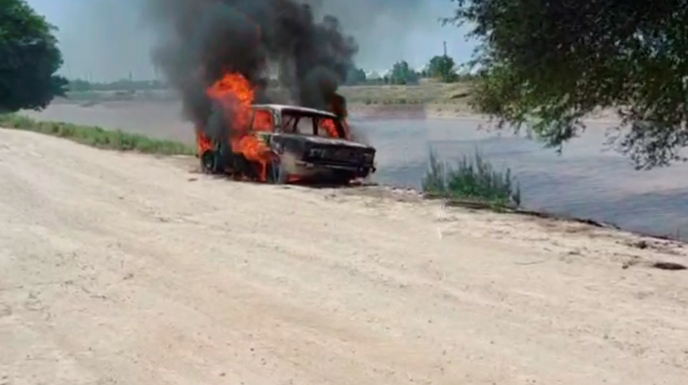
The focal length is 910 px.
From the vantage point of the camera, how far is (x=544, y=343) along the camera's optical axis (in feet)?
20.0

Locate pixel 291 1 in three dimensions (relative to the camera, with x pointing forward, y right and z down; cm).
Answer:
(2523, -145, -533)

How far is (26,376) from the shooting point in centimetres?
554

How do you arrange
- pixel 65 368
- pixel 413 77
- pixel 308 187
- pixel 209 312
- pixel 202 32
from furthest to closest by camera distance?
pixel 413 77
pixel 202 32
pixel 308 187
pixel 209 312
pixel 65 368

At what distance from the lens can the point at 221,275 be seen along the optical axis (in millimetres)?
8281

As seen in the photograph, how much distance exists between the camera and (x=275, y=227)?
11211 mm

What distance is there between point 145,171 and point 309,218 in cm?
836

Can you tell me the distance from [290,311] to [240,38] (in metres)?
17.0

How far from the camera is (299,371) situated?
217 inches

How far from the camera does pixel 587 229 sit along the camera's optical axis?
11.9 meters

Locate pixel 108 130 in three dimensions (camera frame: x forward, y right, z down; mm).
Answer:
(37812, -9817, -2607)

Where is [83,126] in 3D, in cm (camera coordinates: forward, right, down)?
(4056, -1162, -295)

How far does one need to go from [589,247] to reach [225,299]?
15.0ft

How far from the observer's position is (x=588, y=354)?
584 cm

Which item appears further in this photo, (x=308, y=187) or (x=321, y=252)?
(x=308, y=187)

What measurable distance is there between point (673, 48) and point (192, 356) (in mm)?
7438

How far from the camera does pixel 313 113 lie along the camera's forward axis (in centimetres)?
1809

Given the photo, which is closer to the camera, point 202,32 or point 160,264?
point 160,264

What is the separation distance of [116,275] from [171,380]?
3.13 m

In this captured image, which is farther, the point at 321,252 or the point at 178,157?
the point at 178,157

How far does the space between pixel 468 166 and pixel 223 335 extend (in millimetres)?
13599

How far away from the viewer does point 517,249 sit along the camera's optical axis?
9828mm

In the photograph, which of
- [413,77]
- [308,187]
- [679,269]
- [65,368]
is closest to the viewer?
[65,368]
